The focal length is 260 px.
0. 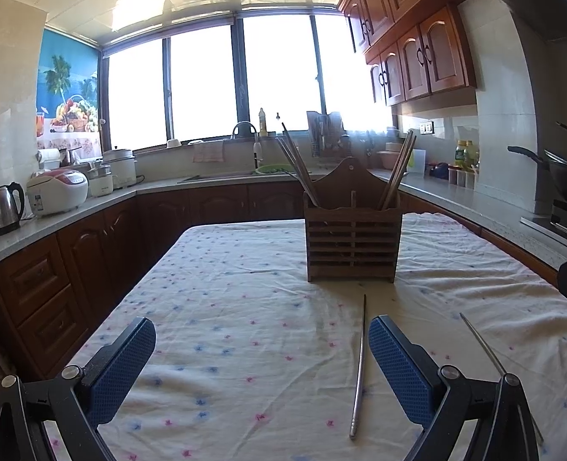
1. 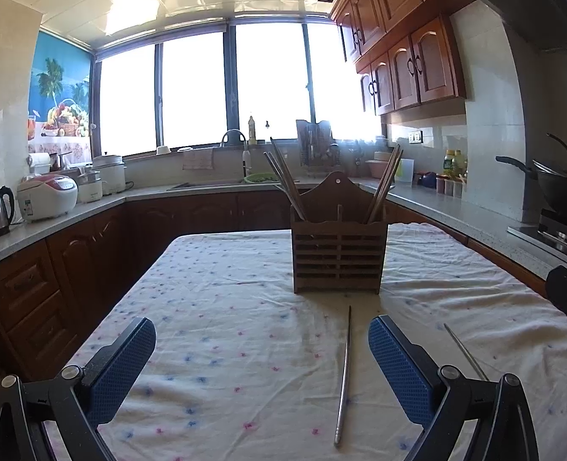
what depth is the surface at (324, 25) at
182.4 cm.

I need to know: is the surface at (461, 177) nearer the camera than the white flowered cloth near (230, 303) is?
No.

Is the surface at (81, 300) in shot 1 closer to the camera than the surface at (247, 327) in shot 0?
No.

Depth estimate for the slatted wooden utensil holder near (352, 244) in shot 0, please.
37.5 cm.

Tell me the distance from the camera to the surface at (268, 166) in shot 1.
191.0 cm.

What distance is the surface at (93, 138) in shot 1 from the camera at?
183.3 cm.

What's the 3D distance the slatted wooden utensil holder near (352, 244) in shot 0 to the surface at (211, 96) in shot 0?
208.1 cm.

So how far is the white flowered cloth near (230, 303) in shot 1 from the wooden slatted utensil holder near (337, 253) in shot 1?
17.7 cm.

